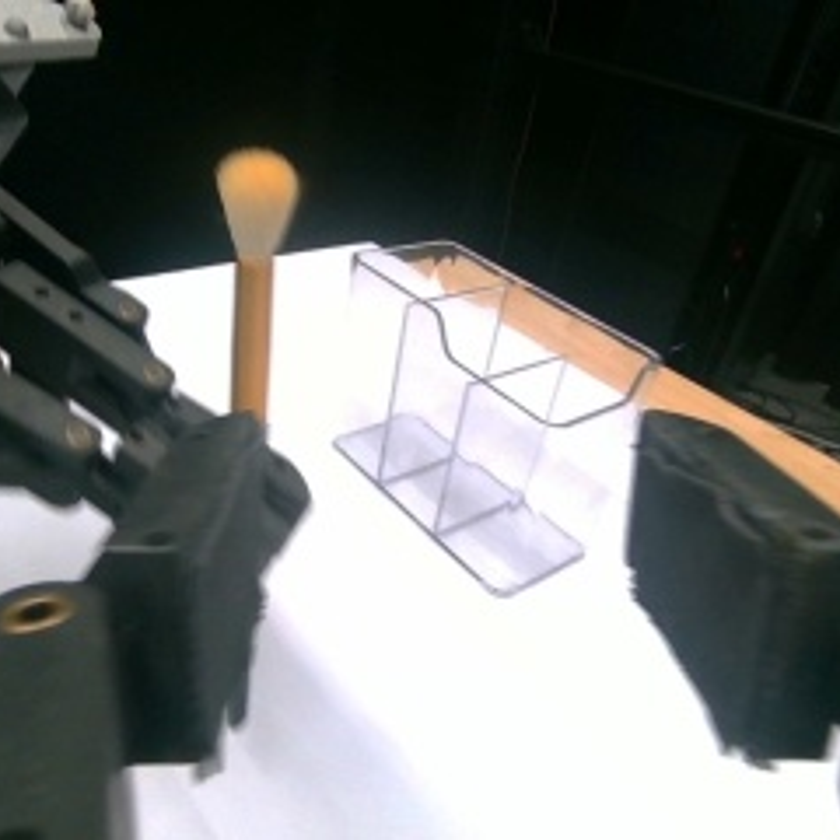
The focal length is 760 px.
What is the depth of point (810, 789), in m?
0.257
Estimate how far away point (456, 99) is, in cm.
129.3
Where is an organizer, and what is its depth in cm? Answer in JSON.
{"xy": [446, 365], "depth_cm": 29.8}
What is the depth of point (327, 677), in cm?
26.9
